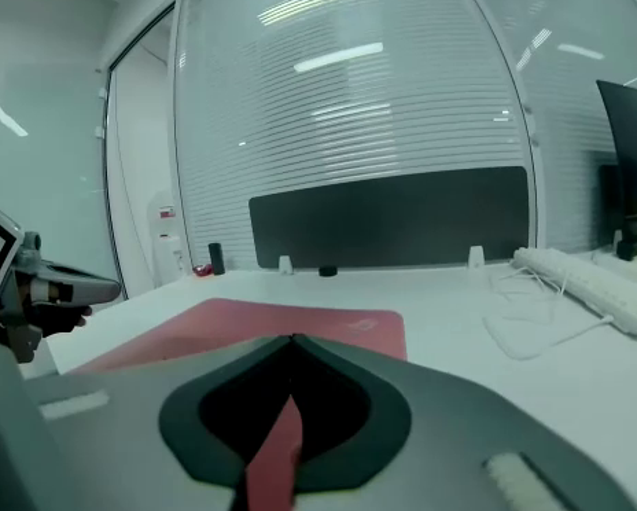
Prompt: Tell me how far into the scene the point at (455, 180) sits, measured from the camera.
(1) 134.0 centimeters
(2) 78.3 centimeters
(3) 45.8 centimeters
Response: 3

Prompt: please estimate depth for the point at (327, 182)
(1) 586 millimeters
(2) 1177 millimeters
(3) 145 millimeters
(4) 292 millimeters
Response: 1

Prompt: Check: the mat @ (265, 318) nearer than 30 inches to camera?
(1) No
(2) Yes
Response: 2

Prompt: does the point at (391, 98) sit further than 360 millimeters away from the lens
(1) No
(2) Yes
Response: 2

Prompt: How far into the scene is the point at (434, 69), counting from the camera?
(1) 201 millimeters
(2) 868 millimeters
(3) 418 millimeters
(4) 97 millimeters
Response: 3

